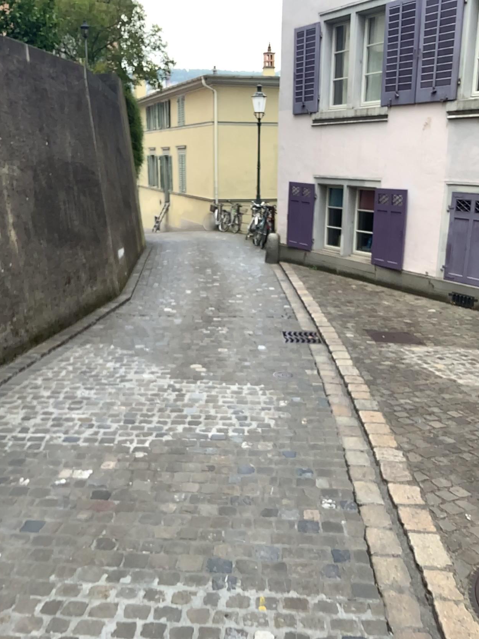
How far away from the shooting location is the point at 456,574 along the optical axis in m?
2.42

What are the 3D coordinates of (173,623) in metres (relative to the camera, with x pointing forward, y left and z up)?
(2.15, 0.23, -1.06)

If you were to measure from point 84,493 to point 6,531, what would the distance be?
42 cm

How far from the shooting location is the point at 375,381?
4.79m

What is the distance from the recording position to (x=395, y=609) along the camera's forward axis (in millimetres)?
2263

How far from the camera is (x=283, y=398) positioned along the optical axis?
14.6 ft

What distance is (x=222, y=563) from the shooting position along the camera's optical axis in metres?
2.51

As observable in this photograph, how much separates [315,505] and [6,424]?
6.55 feet

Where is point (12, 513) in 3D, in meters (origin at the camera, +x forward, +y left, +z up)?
(2.81, 1.03, -0.88)

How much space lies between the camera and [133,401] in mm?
4307

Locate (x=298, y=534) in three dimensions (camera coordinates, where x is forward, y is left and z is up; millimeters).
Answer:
(2737, -259, -953)

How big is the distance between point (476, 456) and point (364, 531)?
1.12m

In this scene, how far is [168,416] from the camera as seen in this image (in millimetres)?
4068

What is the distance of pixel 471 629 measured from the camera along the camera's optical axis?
2.12 m

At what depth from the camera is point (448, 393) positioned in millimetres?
4620

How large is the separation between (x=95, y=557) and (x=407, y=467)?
171cm
